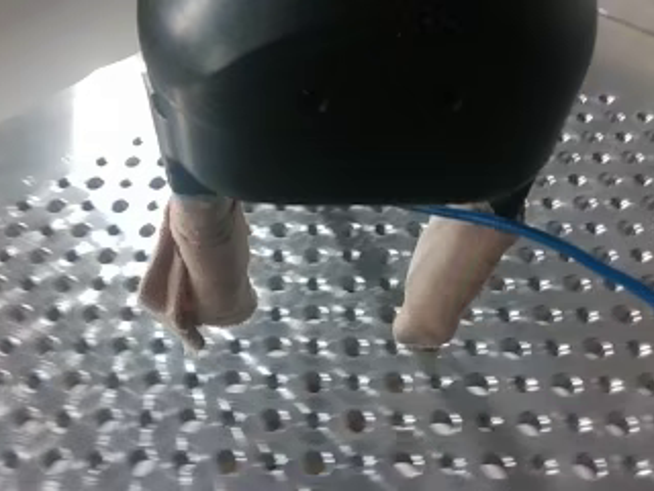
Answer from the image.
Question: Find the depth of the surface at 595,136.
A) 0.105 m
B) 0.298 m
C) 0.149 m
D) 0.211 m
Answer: B

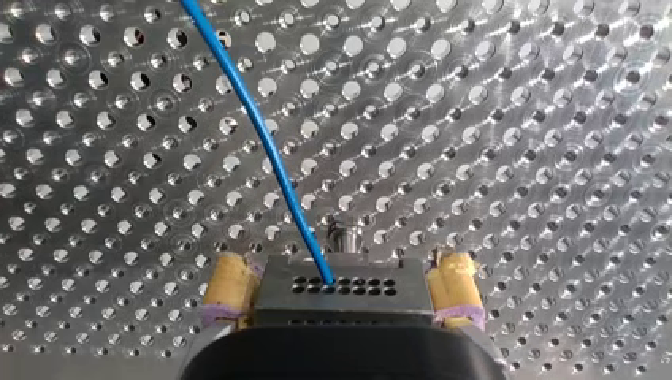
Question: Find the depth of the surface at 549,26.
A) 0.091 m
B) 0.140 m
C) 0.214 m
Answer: C

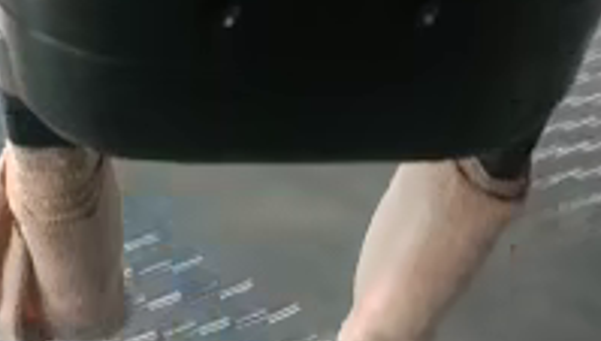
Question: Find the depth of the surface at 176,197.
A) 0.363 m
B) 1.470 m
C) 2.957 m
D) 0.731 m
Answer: A

